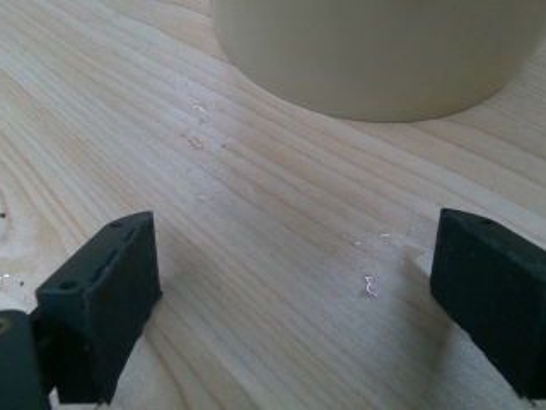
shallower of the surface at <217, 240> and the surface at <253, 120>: The surface at <217, 240>
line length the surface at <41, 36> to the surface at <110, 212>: 9.7cm
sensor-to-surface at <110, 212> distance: 11.4cm
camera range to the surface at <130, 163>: 12.3cm
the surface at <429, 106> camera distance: 12.9cm
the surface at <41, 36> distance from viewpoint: 15.4cm
